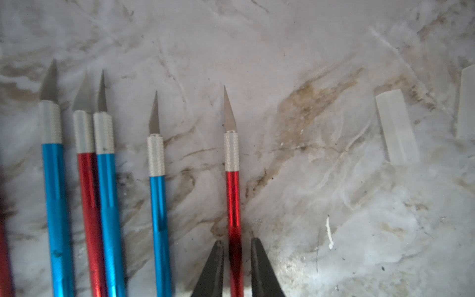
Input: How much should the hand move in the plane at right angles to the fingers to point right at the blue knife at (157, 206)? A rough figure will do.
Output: Left: 42 mm, up: 24 mm
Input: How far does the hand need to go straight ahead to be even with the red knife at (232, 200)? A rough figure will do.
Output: Around 11 mm
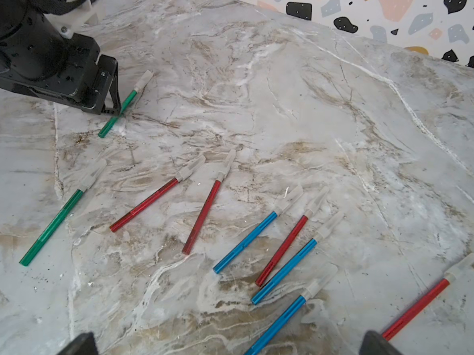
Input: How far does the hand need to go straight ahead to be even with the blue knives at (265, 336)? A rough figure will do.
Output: Around 106 mm
